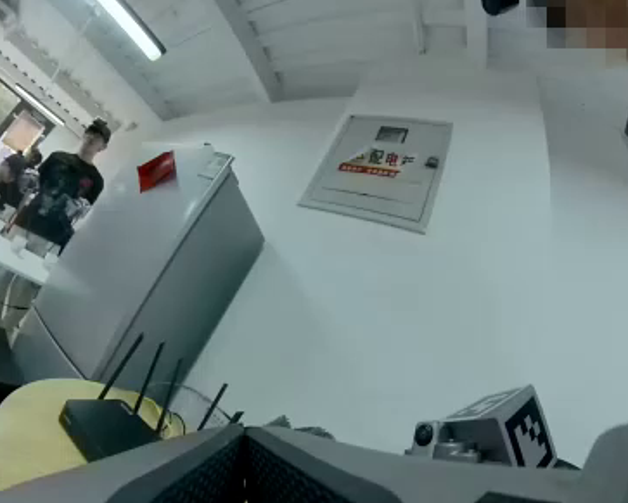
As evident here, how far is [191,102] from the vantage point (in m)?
2.86

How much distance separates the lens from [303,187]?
1.15 m

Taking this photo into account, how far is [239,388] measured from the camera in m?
0.74

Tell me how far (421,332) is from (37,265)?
1.70 m

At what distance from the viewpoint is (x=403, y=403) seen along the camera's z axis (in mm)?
622

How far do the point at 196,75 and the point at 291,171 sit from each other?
6.549ft

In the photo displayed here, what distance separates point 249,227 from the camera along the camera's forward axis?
1115 millimetres

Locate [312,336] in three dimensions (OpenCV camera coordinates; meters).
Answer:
(0.000, 0.260, 0.784)

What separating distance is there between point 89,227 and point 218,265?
1.825ft

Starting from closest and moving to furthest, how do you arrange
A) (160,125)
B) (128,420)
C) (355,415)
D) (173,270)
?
(128,420)
(355,415)
(173,270)
(160,125)

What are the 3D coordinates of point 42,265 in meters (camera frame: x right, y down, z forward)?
(-1.380, 0.014, 0.897)

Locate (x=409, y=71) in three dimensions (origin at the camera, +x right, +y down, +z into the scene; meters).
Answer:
(0.609, -1.086, 1.482)

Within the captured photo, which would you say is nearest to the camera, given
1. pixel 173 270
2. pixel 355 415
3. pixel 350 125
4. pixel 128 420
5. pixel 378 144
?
pixel 128 420

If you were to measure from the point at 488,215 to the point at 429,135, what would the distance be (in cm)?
46.3

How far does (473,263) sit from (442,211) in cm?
21.6

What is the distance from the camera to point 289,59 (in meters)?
2.00

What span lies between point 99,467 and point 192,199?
829 mm

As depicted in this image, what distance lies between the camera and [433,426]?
0.17m

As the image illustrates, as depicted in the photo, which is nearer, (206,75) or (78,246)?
(78,246)

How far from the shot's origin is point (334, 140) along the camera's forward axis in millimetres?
1260

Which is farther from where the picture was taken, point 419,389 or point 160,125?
point 160,125

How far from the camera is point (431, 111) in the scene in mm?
1217

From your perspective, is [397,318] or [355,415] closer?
[355,415]
